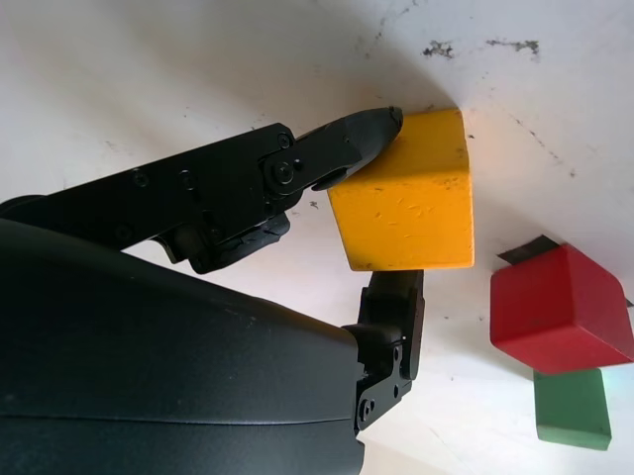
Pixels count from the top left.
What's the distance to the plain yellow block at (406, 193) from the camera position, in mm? ~120 millimeters
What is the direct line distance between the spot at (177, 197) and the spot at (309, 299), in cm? ~26.1 centimeters
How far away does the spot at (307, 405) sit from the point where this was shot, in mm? ~80 millimeters
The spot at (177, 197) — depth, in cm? ~8.1 centimeters
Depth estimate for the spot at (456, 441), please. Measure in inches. ~22.9 inches
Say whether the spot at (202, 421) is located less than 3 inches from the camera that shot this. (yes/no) yes
